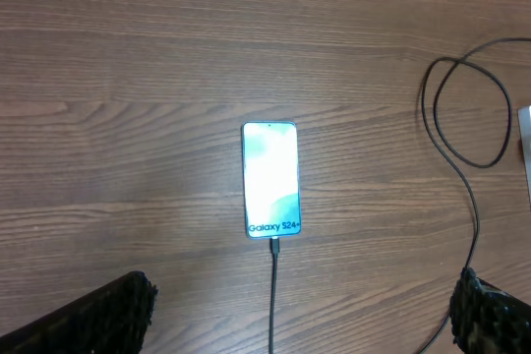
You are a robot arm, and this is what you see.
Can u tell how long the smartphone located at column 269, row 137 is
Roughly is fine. roughly 16cm
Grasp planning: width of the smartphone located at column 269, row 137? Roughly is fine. roughly 8cm
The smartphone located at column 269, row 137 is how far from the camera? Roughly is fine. roughly 45cm
